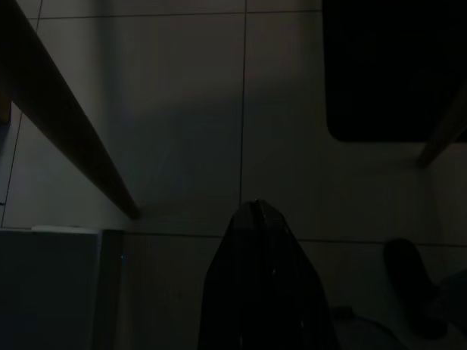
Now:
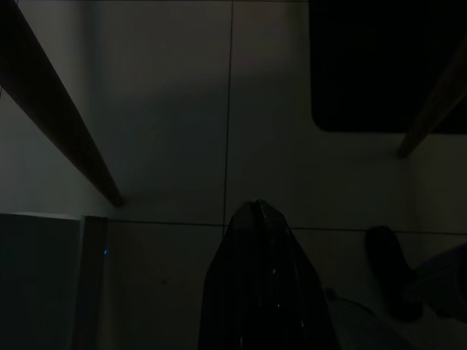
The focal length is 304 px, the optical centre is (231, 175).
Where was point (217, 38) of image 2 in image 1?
[230, 50]
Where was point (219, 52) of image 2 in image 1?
[233, 64]
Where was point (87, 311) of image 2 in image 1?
[104, 324]
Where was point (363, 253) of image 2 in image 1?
[382, 267]
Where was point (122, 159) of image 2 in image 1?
[137, 172]
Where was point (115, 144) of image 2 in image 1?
[131, 158]
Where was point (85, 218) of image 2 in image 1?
[103, 231]
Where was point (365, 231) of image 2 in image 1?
[384, 244]
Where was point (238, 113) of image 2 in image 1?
[252, 124]
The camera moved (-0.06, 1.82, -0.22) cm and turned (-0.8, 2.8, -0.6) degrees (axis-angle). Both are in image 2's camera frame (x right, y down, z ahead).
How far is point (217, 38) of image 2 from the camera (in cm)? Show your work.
Match in image 1: (230, 50)
Lens distortion: small
With the camera's turn undone = (230, 50) rotated by (0.8, -2.8, 0.6) degrees = (216, 45)
Parallax in y = 45 − 38 = 7 px, too small to triangulate
Depth by eye ≈ 74.1 cm
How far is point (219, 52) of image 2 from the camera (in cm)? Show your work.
Match in image 1: (233, 64)
Lens distortion: small
With the camera's turn undone = (233, 64) rotated by (0.8, -2.8, 0.6) degrees = (219, 59)
Parallax in y = 59 − 52 = 7 px, too small to triangulate
Depth by eye ≈ 73.9 cm
